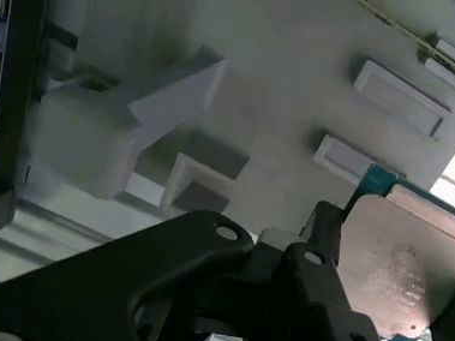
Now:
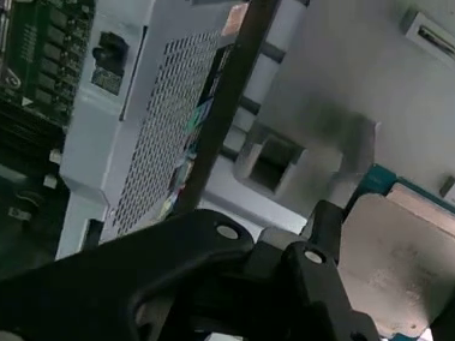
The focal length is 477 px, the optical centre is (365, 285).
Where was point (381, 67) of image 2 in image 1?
out of view
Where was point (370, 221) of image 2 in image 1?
moved
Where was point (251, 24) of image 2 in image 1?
out of view
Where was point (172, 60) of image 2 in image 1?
out of view
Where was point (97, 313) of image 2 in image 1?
on the gripper
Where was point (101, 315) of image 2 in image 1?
on the gripper
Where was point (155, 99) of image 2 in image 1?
out of view
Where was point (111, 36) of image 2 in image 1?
out of view
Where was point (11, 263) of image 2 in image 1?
out of view
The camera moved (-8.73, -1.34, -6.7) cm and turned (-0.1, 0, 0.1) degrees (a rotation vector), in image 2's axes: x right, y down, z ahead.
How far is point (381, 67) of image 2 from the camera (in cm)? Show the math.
Match in image 1: out of view, so can't triangulate
Estimated depth ≈ 31.4 cm
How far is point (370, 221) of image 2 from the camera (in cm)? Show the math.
Match in image 1: it moved, so can't triangulate
Estimated depth ≈ 13.7 cm
